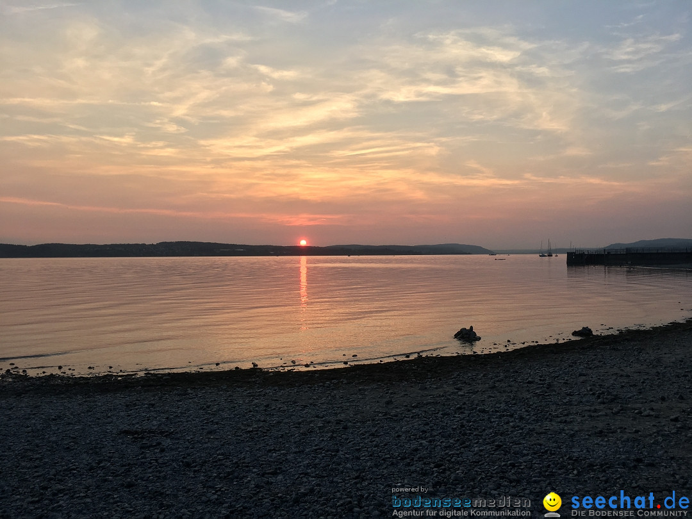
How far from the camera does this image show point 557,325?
29.5 meters

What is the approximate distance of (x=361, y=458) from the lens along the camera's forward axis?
9531 millimetres

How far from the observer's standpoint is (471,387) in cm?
1482

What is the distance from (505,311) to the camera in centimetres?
3631

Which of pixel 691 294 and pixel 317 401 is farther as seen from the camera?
pixel 691 294

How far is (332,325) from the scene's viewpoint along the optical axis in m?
30.5

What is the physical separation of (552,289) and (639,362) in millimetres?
43269

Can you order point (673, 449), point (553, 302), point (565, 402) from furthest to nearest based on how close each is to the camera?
1. point (553, 302)
2. point (565, 402)
3. point (673, 449)

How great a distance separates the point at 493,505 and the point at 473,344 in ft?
53.4

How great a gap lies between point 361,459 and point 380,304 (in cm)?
3322

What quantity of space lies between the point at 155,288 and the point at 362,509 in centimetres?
6227

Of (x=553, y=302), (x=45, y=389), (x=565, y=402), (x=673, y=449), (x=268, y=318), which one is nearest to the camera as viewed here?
(x=673, y=449)

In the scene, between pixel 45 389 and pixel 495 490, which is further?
pixel 45 389

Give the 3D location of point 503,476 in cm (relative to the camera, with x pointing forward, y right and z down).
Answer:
(854, 289, 397)

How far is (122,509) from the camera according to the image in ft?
25.5

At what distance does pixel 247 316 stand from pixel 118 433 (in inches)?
931

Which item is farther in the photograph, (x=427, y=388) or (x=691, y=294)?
(x=691, y=294)

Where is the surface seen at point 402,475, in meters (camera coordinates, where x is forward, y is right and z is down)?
(8.78, 1.07, 4.06)

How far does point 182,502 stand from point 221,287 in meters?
58.9

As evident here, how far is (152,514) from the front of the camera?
7.63 meters

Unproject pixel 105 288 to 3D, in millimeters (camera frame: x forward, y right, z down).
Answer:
(60812, -31378, 3802)

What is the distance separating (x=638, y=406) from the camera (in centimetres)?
1220

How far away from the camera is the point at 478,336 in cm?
2527
